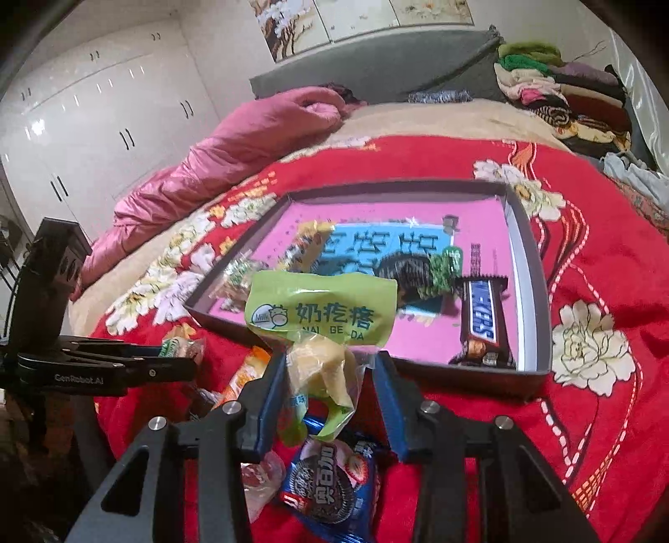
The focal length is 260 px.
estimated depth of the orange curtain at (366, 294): Orange curtain not visible
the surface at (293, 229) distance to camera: 33 centimeters
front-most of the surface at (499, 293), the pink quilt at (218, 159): The surface at (499, 293)
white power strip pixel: No white power strip in this image
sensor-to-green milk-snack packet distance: 12 centimeters
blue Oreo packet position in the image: (330, 472)
